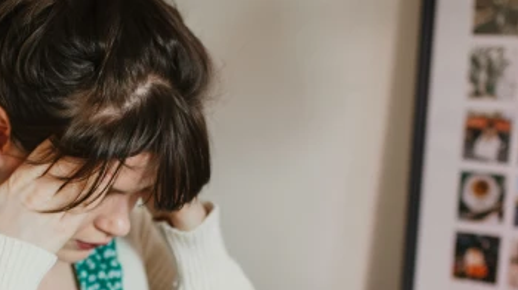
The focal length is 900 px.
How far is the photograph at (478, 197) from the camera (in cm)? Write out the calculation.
Endpoints: (481, 172), (481, 221)
True size: about 6.2 cm
Size in pixels = 221 - 172 = 49 px
Distance from the camera = focal length * true size / size in pixels = 900 * 6.2 / 49 = 113.9 cm
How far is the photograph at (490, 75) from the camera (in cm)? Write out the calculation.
Endpoints: (491, 45), (491, 99)
True size: about 6.5 cm
Size in pixels = 99 - 45 = 54 px
Distance from the camera = focal length * true size / size in pixels = 900 * 6.5 / 54 = 108.3 cm
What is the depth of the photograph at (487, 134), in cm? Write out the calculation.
Endpoints: (486, 112), (486, 162)
True size: about 6.2 cm
Size in pixels = 162 - 112 = 50 px
Distance from the camera = focal length * true size / size in pixels = 900 * 6.2 / 50 = 111.6 cm
